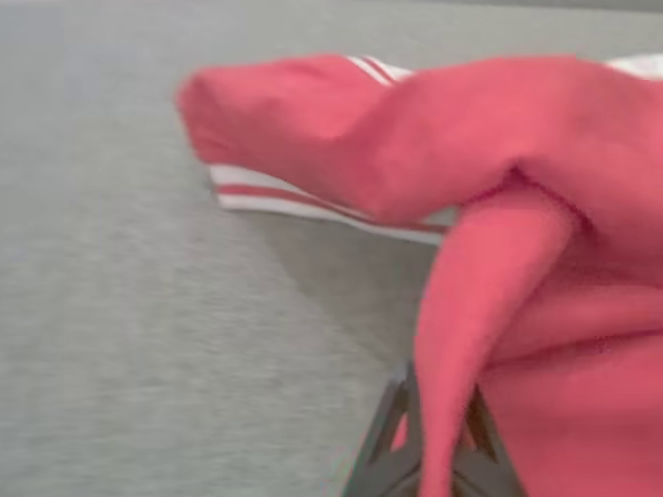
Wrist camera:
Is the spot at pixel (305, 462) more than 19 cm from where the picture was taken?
no

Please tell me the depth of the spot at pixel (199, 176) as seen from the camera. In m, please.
0.202 m

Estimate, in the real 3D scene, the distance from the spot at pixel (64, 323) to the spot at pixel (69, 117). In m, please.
0.102 m

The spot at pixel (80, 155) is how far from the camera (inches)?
8.4 in

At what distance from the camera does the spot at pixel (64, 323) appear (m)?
0.160 m

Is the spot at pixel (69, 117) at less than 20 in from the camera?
yes

